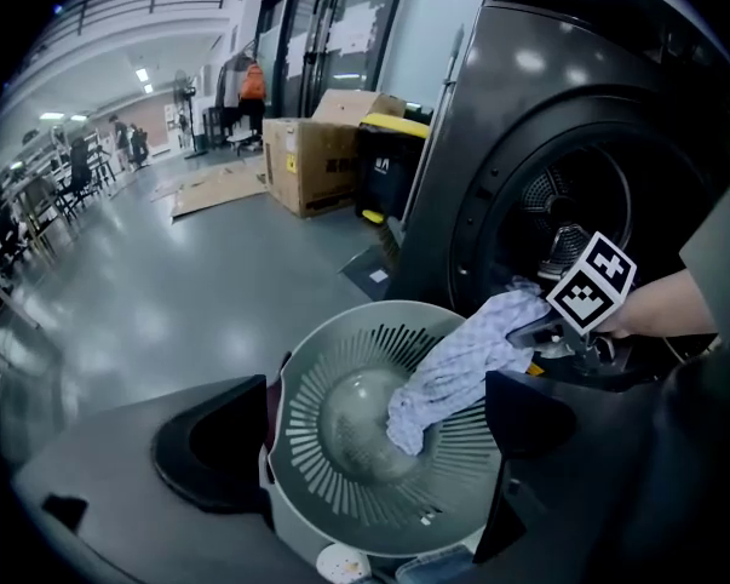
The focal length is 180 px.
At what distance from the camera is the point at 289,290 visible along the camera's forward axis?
622 mm

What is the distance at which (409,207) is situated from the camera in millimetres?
560

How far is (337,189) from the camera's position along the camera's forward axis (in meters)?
0.952

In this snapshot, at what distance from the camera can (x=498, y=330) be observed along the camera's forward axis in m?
0.235

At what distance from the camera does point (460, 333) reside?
10.28 inches

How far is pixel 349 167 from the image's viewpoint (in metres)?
0.902

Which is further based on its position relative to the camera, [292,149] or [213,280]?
[292,149]

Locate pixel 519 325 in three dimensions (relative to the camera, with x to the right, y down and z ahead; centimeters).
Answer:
(23.4, 5.2, 22.4)

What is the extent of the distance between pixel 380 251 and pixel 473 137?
604 mm

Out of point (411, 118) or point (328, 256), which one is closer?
point (328, 256)

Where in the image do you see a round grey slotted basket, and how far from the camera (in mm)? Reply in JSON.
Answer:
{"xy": [345, 330], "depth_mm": 283}

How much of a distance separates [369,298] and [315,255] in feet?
1.014

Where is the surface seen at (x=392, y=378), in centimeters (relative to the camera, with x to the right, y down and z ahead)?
(7.4, 23.6, 46.9)

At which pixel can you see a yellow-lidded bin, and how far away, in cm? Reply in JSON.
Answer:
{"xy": [389, 160], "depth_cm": 70.4}

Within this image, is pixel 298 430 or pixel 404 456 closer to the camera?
pixel 298 430

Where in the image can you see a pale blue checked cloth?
(449, 373)

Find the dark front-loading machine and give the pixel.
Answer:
[551, 86]

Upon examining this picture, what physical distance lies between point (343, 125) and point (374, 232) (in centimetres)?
56.9

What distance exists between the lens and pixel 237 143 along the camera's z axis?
1794 millimetres

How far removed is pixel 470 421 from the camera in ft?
0.947

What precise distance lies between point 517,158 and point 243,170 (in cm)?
202.9
